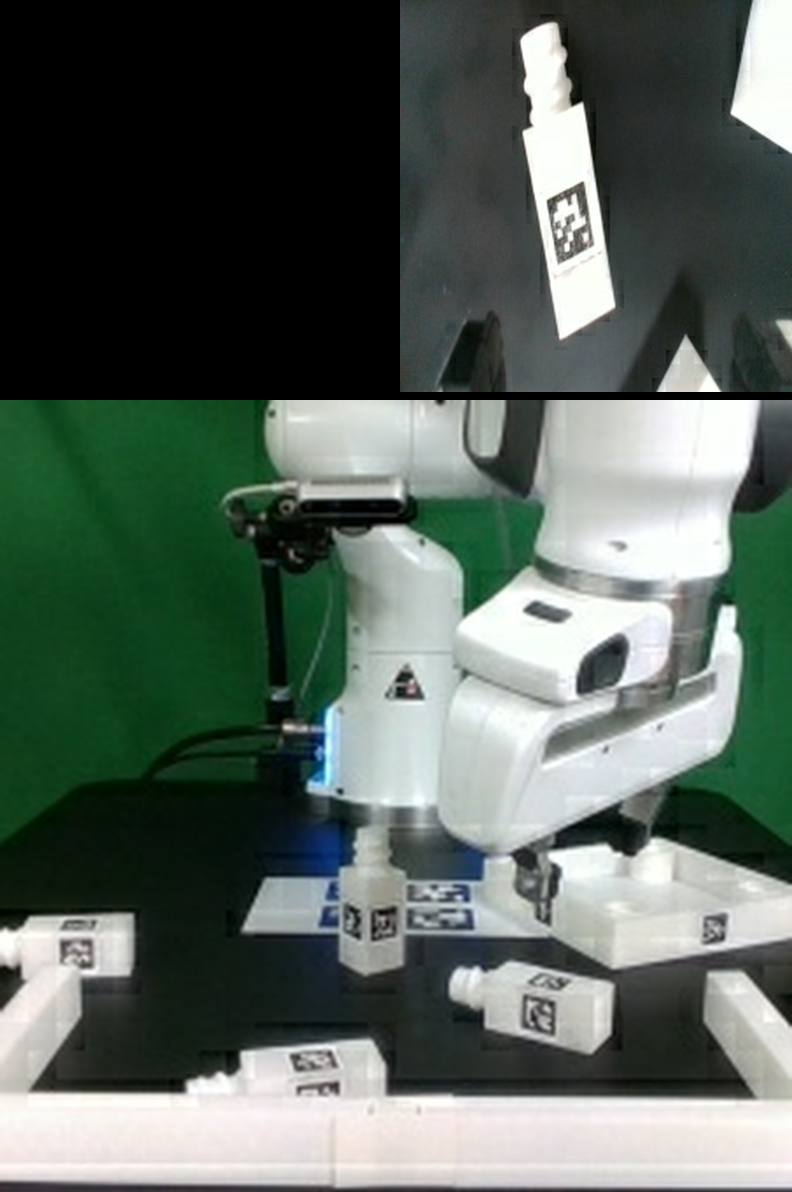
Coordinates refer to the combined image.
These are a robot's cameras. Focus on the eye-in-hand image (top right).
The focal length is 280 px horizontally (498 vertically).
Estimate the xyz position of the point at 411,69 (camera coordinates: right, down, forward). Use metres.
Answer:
(-0.102, -0.038, 0.150)

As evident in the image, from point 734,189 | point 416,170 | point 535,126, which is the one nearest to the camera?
point 535,126

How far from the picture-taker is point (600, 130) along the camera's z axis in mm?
167

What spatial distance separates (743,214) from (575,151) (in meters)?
0.119

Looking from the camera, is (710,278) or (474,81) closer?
(474,81)

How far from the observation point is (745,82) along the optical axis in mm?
178

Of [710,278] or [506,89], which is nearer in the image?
[506,89]

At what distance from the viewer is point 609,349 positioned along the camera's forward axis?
177 millimetres

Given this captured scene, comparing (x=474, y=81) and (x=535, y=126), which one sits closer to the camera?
(x=535, y=126)

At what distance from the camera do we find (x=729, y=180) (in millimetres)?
181

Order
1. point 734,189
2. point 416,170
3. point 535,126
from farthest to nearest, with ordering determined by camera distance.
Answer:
point 734,189
point 416,170
point 535,126

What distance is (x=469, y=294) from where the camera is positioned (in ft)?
0.534

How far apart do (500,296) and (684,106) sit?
13.0 centimetres

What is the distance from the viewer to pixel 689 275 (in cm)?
18.2

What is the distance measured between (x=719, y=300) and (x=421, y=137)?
0.190 metres

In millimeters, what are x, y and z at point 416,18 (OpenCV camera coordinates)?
(-98, -53, 149)

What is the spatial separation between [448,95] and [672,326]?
6.17 inches

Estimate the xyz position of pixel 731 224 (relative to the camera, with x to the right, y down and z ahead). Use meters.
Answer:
(0.088, 0.012, 0.183)

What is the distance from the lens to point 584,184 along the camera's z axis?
138 millimetres

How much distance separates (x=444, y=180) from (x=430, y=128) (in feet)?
0.058

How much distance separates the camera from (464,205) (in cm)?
15.9

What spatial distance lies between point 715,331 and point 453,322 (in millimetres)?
166

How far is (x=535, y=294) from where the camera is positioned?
168mm
